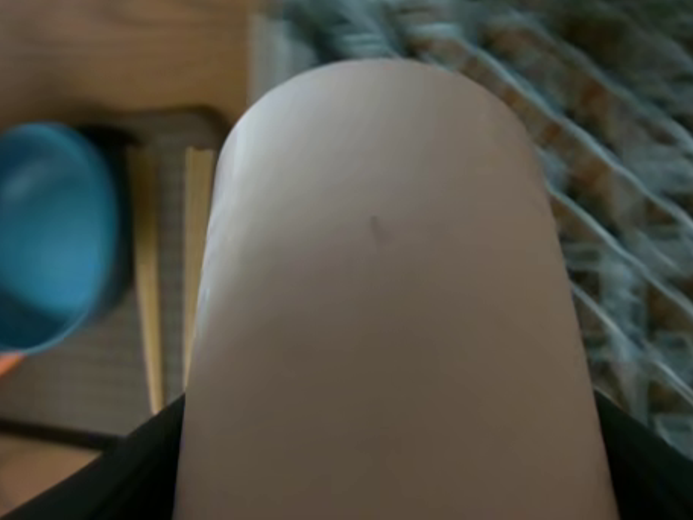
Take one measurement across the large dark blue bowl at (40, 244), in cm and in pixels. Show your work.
True span ≈ 20.5 cm
Opposite edges: (40, 123), (40, 348)
Span in the image = 348 - 123 = 225 px
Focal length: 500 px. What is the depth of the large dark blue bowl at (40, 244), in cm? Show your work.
Distance from the camera = focal length · true span / span in the image = 500 · 20.5 / 225 = 45.6 cm
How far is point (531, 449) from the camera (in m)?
0.07
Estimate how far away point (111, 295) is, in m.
0.44
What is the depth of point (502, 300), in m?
0.08
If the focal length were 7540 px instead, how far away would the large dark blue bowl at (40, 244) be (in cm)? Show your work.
Distance from the camera = focal length · true span / span in the image = 7540 · 20.5 / 225 = 687.0 cm
